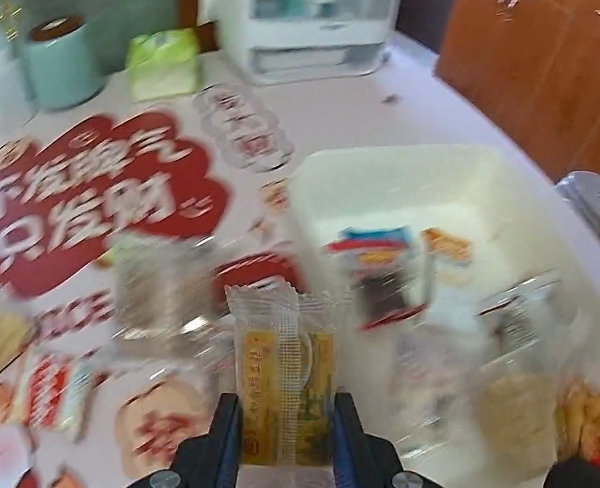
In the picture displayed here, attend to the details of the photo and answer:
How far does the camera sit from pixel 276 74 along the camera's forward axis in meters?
0.59

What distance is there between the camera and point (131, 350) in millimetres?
268

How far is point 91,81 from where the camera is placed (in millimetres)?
536

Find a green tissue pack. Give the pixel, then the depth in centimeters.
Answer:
(162, 64), 51.1 centimeters

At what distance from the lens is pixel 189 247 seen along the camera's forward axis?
0.32m

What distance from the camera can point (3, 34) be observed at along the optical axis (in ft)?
1.51

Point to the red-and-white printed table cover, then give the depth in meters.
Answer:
(86, 210), 0.396 meters

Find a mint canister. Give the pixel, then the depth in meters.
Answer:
(62, 67), 0.478 meters

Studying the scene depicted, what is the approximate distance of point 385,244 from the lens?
1.188 ft

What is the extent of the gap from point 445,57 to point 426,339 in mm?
2254

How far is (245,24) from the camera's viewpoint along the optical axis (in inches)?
19.48

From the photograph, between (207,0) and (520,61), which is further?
(520,61)

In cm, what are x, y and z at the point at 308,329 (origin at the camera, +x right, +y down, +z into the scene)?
(0.3, 2.4, 11.1)

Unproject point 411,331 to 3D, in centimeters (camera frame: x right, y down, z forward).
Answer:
(9.4, 7.1, 32.1)

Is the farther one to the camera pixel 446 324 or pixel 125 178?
pixel 125 178

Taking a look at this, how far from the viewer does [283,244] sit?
39.0 cm

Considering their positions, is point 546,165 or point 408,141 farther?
point 546,165

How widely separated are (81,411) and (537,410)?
0.36 meters

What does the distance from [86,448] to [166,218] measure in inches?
9.35

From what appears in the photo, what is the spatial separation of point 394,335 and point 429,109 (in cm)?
42.8

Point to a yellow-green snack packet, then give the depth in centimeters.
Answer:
(284,377), 10.6 centimeters
